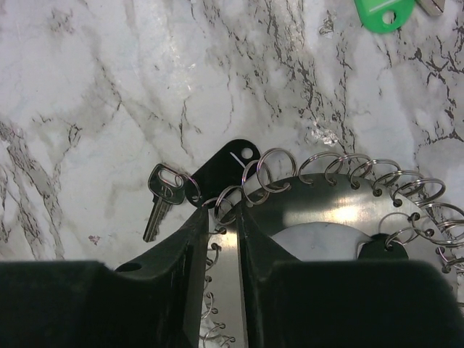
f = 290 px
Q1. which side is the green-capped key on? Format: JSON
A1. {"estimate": "right"}

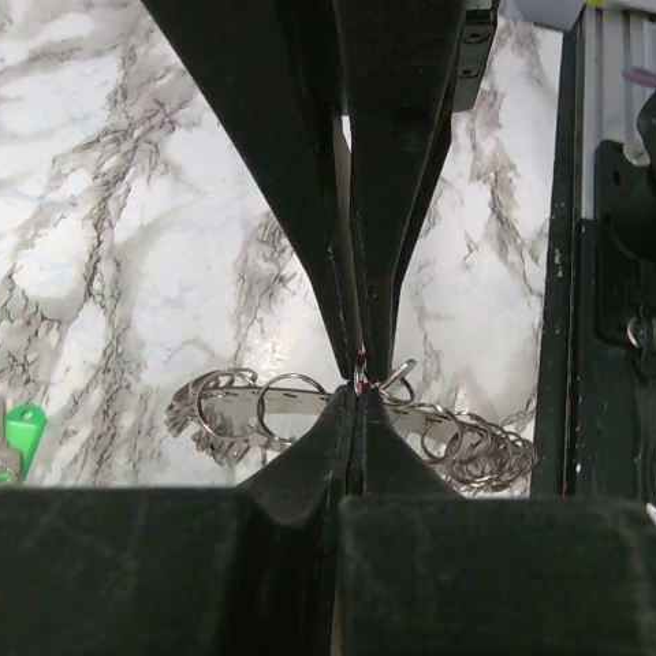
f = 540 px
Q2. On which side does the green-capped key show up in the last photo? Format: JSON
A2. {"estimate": "left"}

